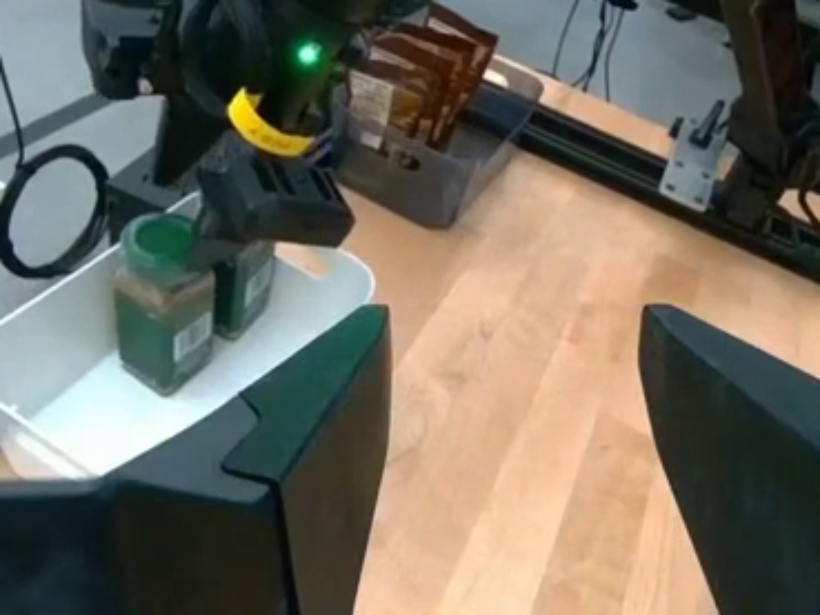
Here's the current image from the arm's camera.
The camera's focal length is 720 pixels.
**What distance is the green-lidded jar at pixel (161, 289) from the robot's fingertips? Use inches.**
12.8 in from the fingertips.

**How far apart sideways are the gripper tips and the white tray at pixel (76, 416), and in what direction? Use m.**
It's 0.226 m to the left.

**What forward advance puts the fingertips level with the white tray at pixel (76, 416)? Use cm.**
Still 25.5 cm.

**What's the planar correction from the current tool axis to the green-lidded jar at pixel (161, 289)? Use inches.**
You'd move 6.5 in to the left and 4.4 in down.

